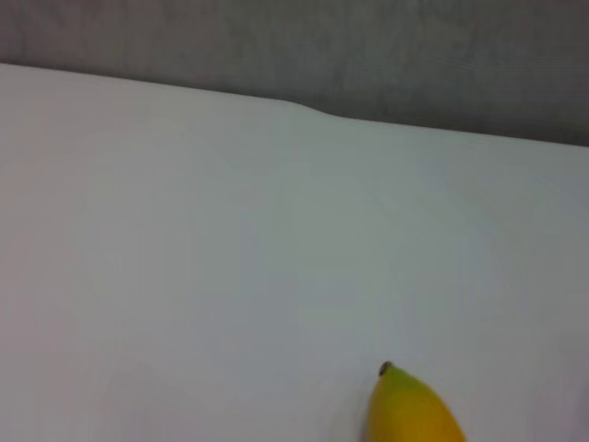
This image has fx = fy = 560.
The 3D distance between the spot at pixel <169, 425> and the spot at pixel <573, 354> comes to 0.22 metres.
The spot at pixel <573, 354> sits 0.30 metres from the camera.
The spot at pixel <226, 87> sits 0.55 metres from the camera.
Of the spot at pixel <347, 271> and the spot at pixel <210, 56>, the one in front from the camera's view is the spot at pixel <347, 271>.
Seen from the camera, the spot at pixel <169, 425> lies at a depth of 0.23 metres.
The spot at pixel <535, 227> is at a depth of 0.41 metres.
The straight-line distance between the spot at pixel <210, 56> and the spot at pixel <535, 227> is 0.32 metres.
